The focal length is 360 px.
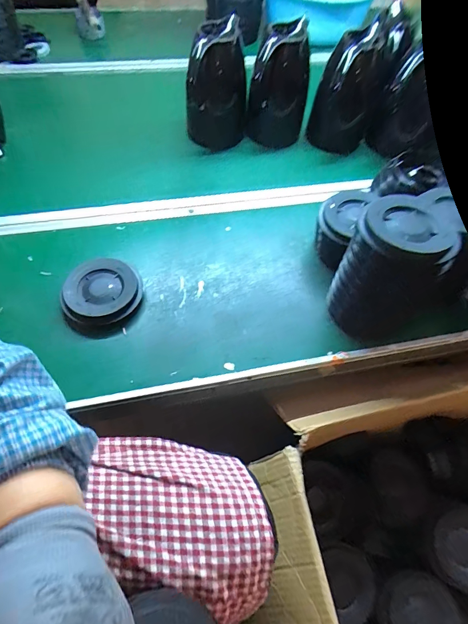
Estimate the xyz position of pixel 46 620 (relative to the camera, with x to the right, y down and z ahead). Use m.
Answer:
(-0.087, 0.143, 0.168)

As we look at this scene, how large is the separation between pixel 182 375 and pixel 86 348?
0.490ft

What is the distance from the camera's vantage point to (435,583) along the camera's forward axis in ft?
1.923

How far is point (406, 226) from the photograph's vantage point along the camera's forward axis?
0.460 m

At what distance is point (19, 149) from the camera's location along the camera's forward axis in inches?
39.93

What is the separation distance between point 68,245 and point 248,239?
12.23 inches

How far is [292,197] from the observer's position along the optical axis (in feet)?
2.380

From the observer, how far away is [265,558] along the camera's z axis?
1.132ft

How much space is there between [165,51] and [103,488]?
4.228 feet

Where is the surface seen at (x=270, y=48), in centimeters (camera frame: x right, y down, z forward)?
(6.8, -49.0, 67.5)

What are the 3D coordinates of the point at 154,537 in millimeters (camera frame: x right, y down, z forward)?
(-72, 203, 326)

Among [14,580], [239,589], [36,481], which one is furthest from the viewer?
[239,589]

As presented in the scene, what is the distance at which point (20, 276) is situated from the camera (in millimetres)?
588

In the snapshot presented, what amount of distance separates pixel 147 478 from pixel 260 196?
0.551 metres

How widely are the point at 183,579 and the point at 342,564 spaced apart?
0.415 metres

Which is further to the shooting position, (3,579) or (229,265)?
(229,265)

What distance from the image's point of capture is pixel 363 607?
1.928ft

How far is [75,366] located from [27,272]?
195 mm

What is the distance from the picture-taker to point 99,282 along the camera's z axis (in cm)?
56.0

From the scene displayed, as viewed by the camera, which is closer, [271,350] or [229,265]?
[271,350]

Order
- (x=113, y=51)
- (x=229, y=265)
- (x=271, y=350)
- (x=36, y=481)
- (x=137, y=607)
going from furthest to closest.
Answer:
(x=113, y=51)
(x=229, y=265)
(x=271, y=350)
(x=137, y=607)
(x=36, y=481)

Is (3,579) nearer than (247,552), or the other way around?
(3,579)

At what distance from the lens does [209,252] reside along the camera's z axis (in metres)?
0.638
